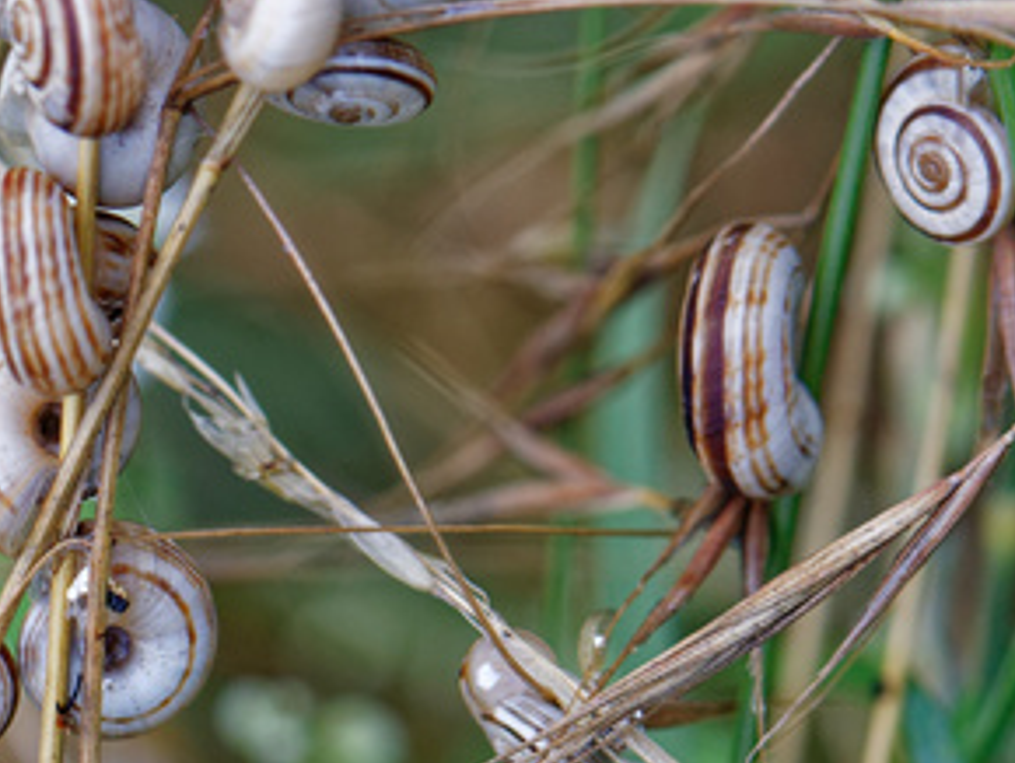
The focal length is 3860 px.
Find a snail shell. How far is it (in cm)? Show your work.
Position in the image: (747, 365)
Endpoints: (740, 229), (757, 502)
Apparent size = √((757 - 740)² + (502 - 229)²) = 274 px
Actual size ≈ 1.5 cm
Distance = focal length · actual size / apparent size = 3860 · 1.5 / 274 = 21.1 cm
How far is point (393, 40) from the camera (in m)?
0.213
